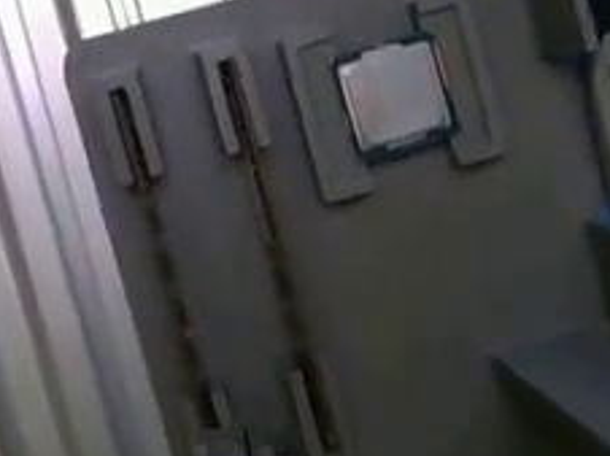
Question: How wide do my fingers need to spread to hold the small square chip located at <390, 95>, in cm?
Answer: Something like 3.4 cm.

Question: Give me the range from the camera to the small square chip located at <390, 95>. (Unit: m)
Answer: About 0.354 m from the camera.

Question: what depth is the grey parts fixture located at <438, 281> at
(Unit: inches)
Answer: Roughly 14.5 in.

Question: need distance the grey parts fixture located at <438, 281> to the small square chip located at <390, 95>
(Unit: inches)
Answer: I get 2.7 in.

